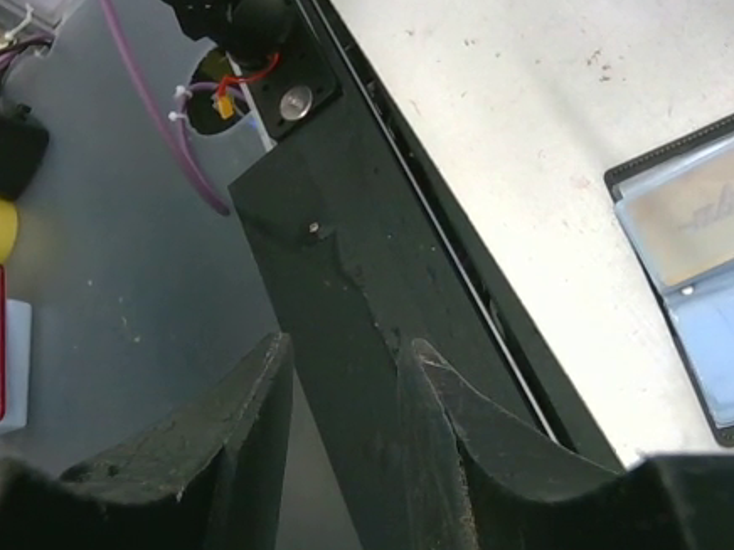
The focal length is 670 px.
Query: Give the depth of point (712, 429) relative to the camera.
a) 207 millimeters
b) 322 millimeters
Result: b)
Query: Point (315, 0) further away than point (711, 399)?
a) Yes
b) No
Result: a)
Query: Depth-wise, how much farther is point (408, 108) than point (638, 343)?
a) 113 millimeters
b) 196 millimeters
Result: a)
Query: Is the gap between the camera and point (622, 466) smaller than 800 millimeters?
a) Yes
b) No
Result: a)
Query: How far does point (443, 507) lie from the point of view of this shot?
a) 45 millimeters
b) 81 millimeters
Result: b)
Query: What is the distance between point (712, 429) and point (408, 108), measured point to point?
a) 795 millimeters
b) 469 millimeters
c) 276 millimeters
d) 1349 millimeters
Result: c)
